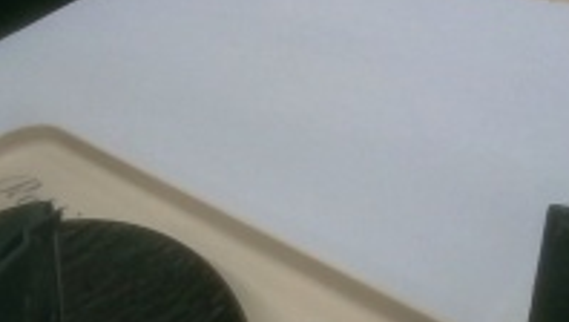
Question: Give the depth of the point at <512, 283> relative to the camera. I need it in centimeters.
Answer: 27.9cm

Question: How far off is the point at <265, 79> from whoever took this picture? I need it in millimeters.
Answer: 442mm

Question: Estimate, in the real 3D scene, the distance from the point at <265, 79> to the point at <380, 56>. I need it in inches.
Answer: 3.2in

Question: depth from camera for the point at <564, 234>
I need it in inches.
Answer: 3.6in

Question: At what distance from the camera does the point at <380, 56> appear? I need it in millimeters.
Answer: 447mm

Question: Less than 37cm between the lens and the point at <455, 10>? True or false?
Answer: false

